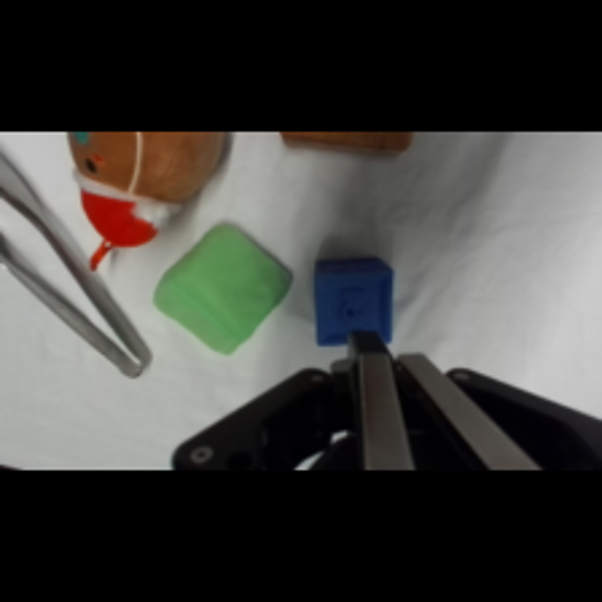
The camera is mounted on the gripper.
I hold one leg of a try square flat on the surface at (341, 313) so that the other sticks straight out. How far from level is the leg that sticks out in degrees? 87
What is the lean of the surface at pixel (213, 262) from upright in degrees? 54
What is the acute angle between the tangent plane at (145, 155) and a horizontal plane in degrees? 30
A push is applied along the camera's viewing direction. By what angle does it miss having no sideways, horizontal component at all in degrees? 17
